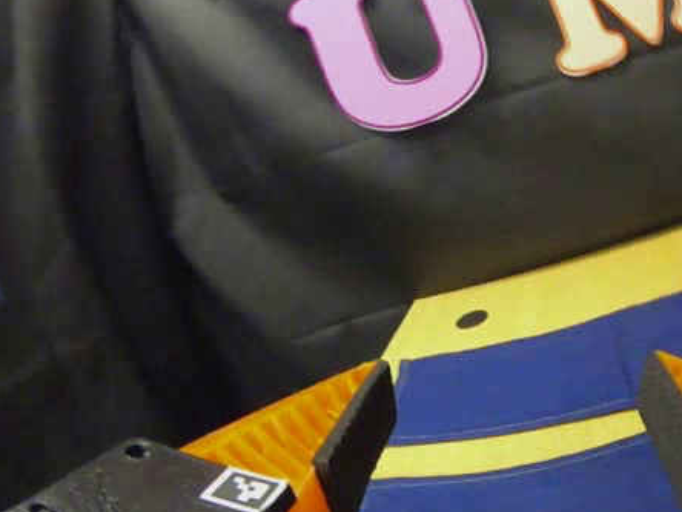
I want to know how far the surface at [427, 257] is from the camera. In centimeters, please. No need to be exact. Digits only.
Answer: 85
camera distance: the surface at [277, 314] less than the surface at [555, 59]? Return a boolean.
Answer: false
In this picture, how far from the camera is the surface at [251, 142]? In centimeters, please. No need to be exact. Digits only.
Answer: 85
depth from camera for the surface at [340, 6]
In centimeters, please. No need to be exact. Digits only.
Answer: 70
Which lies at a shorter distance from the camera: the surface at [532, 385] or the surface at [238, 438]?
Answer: surface at [238, 438]
